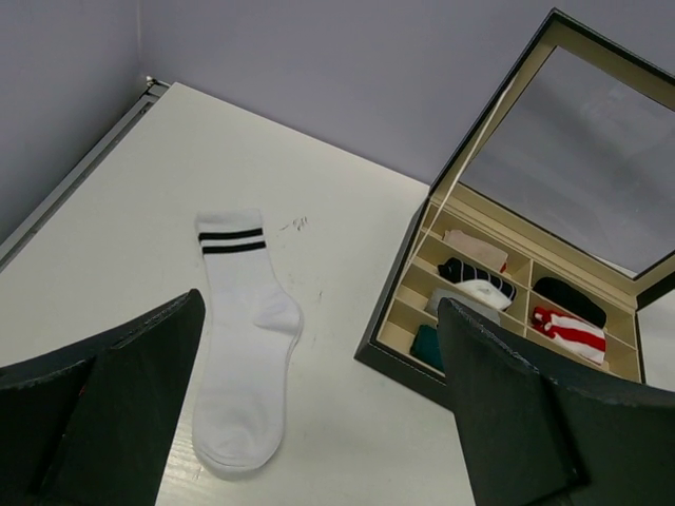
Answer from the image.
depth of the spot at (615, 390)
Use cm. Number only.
6.9
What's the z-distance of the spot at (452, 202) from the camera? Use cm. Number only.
57.9
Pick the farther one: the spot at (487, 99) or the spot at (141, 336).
spot at (487, 99)
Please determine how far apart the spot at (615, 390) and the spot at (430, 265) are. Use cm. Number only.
47.5
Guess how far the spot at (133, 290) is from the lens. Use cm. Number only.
41.6
